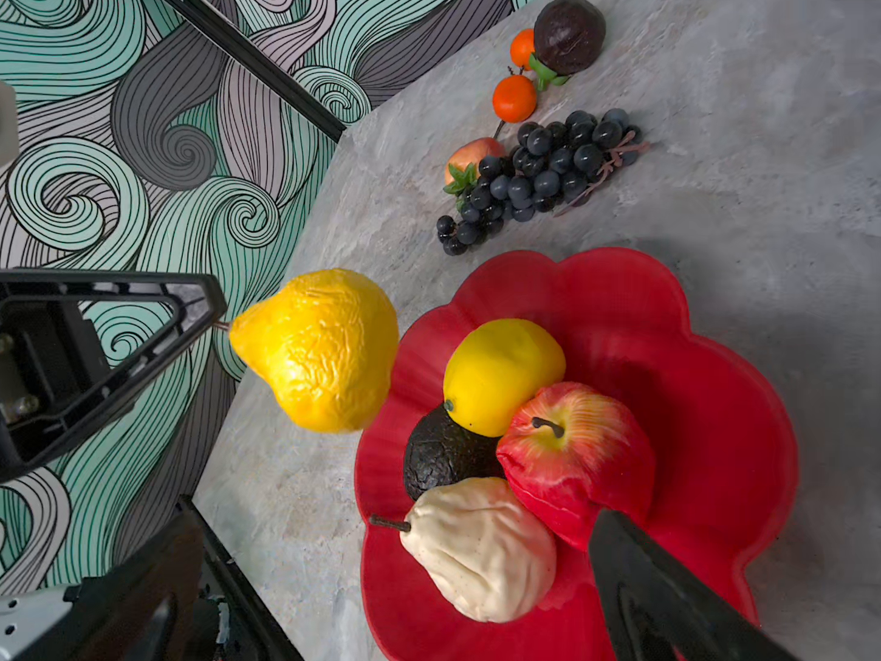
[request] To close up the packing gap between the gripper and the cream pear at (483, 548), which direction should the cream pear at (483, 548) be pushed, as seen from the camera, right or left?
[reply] left
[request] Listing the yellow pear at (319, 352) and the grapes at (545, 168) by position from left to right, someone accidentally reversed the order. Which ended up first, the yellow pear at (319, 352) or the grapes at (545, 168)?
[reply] the grapes
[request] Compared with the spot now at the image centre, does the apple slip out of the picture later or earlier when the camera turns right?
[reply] later
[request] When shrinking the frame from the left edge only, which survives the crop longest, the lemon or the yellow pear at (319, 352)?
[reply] the lemon
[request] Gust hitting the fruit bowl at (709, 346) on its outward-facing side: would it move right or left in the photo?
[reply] left
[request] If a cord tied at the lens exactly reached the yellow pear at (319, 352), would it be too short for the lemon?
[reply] yes
